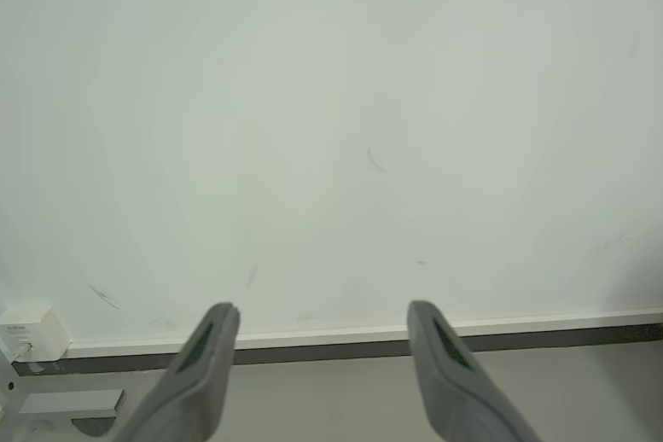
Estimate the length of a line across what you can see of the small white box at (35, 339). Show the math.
Real size ≈ 10.3 cm
Edge pixels: (20, 310), (47, 361)
Size in pixels = √((47 − 20)² + (361 − 310)²) = 58 px
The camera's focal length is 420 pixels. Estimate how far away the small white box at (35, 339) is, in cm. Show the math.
Depth = focal length × real size / size in pixels = 420 × 10.3 / 58 = 74.6 cm
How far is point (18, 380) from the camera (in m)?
0.667
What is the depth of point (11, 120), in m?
0.573
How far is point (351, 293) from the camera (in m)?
0.714
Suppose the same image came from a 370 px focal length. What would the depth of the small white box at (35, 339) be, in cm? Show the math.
Depth = focal length × real size / size in pixels = 370 × 10.3 / 58 = 65.7 cm
